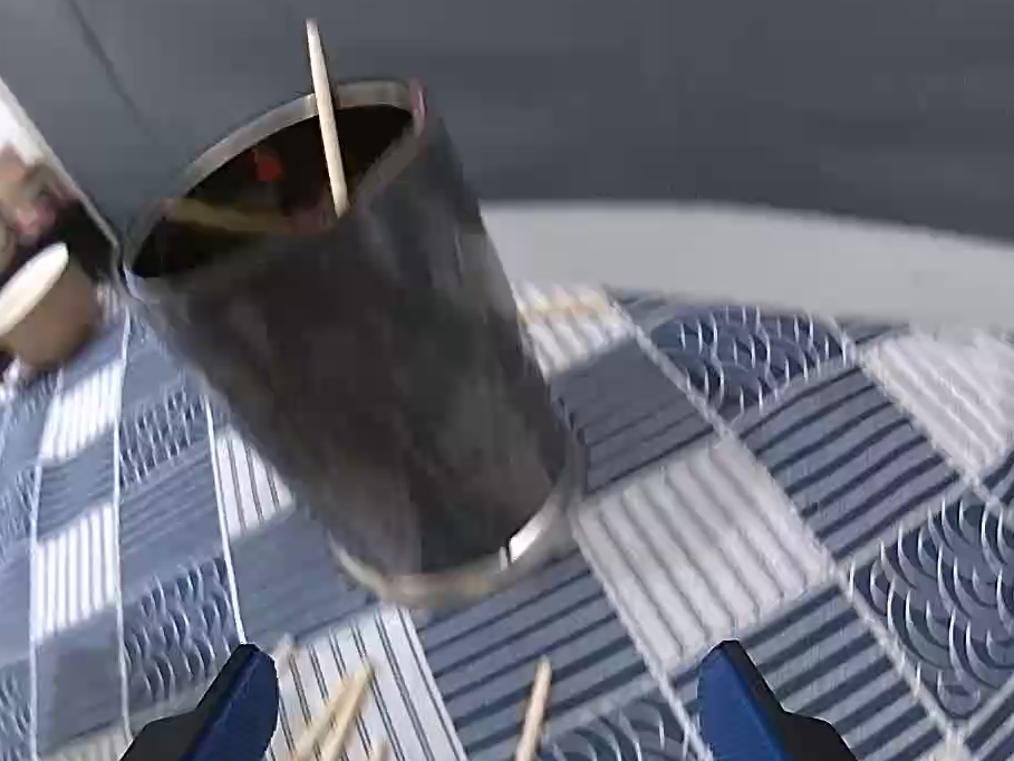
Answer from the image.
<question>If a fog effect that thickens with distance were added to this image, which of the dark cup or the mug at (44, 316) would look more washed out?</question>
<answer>The mug.</answer>
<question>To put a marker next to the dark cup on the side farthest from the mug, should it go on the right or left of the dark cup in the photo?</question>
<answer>Right.</answer>
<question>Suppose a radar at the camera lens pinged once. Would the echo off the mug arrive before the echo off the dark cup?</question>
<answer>No.</answer>
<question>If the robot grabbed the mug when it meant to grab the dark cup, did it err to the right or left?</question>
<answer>Left.</answer>
